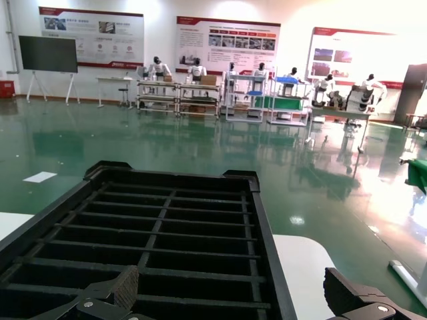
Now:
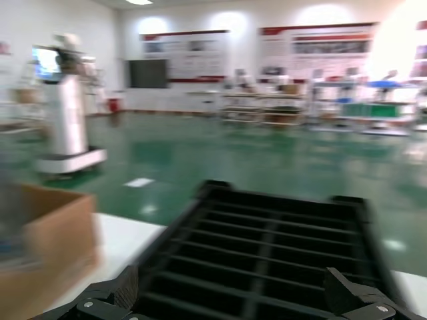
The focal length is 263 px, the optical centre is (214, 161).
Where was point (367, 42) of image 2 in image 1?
[273, 41]
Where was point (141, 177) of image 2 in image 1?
[44, 171]
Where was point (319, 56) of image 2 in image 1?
[233, 50]
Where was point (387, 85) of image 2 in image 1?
[289, 81]
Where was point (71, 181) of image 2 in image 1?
out of view
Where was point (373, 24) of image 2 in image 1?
[278, 25]
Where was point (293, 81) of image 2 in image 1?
[210, 73]
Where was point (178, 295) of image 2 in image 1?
[49, 282]
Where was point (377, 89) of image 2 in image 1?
[281, 84]
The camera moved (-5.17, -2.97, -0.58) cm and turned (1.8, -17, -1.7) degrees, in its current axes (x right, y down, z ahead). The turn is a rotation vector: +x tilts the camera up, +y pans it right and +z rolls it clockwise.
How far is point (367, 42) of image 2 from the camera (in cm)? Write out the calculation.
Same point in image 1: (273, 41)
Lens distortion: small
With the camera's turn undone = (273, 41) rotated by (-1.8, 17, 1.7) degrees = (366, 40)
Shift in y = 40 - 42 = -2 px, too small to triangulate
Depth by eye ≈ 532.7 cm
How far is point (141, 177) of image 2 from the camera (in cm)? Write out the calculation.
Same point in image 1: (44, 171)
Lens distortion: small
With the camera's turn undone = (44, 171) rotated by (-1.8, 17, 1.7) degrees = (139, 174)
Shift in y = 174 - 177 = -3 px, too small to triangulate
Depth by eye ≈ 311.0 cm
